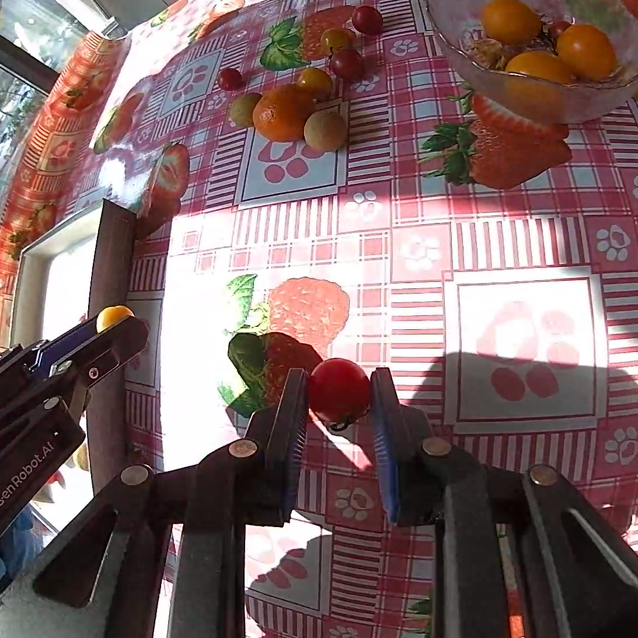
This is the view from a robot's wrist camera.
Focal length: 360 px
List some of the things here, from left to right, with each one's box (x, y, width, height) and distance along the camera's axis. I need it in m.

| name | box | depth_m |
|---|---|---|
| beige round fruit | [228, 92, 34, 36] | 0.215 |
| orange fruit | [253, 84, 62, 58] | 0.190 |
| orange fruit | [297, 67, 36, 34] | 0.201 |
| beige round fruit | [304, 110, 44, 42] | 0.184 |
| orange fruit | [320, 28, 35, 27] | 0.205 |
| orange fruit | [505, 51, 68, 33] | 0.130 |
| orange fruit | [556, 24, 62, 57] | 0.125 |

